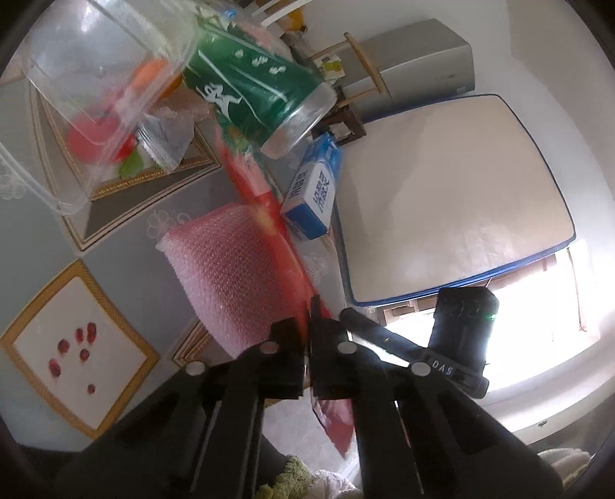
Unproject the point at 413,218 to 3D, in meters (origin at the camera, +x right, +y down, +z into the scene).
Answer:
(0.712, -0.171, 1.486)

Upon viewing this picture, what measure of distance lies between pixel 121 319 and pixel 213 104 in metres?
0.149

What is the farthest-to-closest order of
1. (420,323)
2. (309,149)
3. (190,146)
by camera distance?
1. (420,323)
2. (309,149)
3. (190,146)

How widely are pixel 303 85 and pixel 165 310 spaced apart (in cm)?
15.3

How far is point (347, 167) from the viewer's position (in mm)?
1805

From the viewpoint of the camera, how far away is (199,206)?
15.5cm

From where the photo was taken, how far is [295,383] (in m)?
0.068

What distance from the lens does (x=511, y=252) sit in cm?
113.4

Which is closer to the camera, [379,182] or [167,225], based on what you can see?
[167,225]

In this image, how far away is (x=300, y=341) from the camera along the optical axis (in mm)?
90

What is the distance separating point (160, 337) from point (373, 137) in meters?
2.011

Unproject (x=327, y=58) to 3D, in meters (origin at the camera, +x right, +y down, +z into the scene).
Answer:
(0.171, -1.689, 1.650)

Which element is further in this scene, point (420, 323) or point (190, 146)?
point (420, 323)

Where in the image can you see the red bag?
[269,215]

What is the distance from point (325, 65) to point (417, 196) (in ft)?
4.438

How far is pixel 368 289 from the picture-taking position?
1.540 metres

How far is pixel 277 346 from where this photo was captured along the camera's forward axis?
0.085 metres

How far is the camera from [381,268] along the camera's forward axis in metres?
1.525
